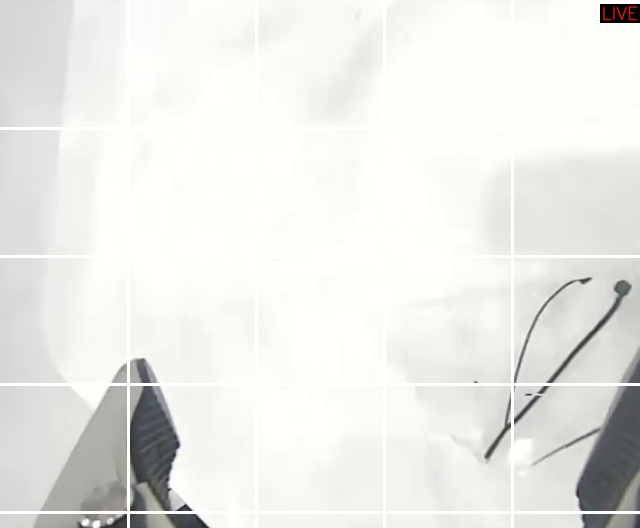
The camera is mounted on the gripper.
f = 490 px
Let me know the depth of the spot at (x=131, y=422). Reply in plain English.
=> 9.9 cm, roughly.
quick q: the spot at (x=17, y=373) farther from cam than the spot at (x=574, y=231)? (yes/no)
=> Yes.
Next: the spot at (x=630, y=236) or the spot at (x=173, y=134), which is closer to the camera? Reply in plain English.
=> The spot at (x=630, y=236) sits closer.
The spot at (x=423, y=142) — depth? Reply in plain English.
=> The spot at (x=423, y=142) sits about 20.6 cm away.
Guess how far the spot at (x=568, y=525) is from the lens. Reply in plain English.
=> I'd estimate 17.6 cm.
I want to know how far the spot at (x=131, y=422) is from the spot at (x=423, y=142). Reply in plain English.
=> My estimate is 15.8 cm.
